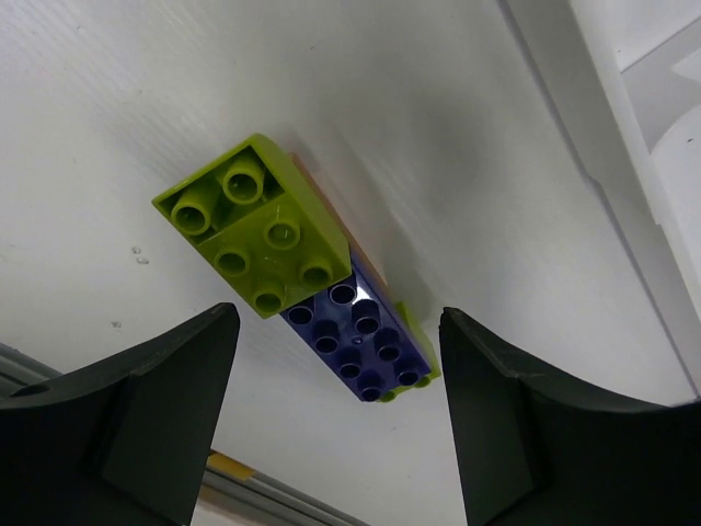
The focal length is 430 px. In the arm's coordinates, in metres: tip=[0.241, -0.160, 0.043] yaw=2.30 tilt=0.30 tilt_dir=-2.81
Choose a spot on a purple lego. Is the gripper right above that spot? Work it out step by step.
Purple lego: pixel (352, 326)
Where the gripper would land: (333, 315)
Gap right in the image ≈ 0.006 m
Gap up in the image ≈ 0.000 m
Image right, in the arm's axes = (cos(yaw), sin(yaw)) = (cos(2.30), sin(2.30)) = (-0.666, 0.746)
Image up, in the arm's axes = (-sin(yaw), cos(yaw)) = (-0.746, -0.666)
Move = gap right × image right + gap up × image up = 0.006 × (-0.666, 0.746) + 0.000 × (-0.746, -0.666) = (-0.004, 0.004) m
Target = tip + move = (0.241, -0.160) + (-0.004, 0.004) = (0.237, -0.156) m
Distance to move = √((-0.004)² + 0.004²) = 0.006 m
Lined up (within 0.02 m)? 0.006 < 0.02, so yes
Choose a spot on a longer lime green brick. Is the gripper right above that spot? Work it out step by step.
Longer lime green brick: pixel (249, 213)
Where the gripper would land: (333, 315)
Gap right in the image ≈ -0.022 m
Gap up in the image ≈ 0.048 m
Image right, in the arm's axes = (cos(yaw), sin(yaw)) = (cos(2.30), sin(2.30)) = (-0.666, 0.746)
Image up, in the arm's axes = (-sin(yaw), cos(yaw)) = (-0.746, -0.666)
Move = gap right × image right + gap up × image up = -0.022 × (-0.666, 0.746) + 0.048 × (-0.746, -0.666) = (-0.021, -0.048) m
Target = tip + move = (0.241, -0.160) + (-0.021, -0.048) = (0.220, -0.208) m
Distance to move = √((-0.021)² + (-0.048)²) = 0.052 m
Lined up (within 0.02 m)? 0.052 ≥ 0.02, so no
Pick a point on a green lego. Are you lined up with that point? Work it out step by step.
Green lego: pixel (432, 377)
Where the gripper would land: (333, 315)
Gap right in the image ≈ 0.040 m
Gap up in the image ≈ -0.038 m
Image right, in the arm's axes = (cos(yaw), sin(yaw)) = (cos(2.30), sin(2.30)) = (-0.666, 0.746)
Image up, in the arm's axes = (-sin(yaw), cos(yaw)) = (-0.746, -0.666)
Move = gap right × image right + gap up × image up = 0.040 × (-0.666, 0.746) + (-0.038) × (-0.746, -0.666) = (0.002, 0.055) m
Target = tip + move = (0.241, -0.160) + (0.002, 0.055) = (0.243, -0.105) m
Distance to move = √(0.002² + 0.055²) = 0.055 m
Lined up (within 0.02 m)? 0.055 ≥ 0.02, so no
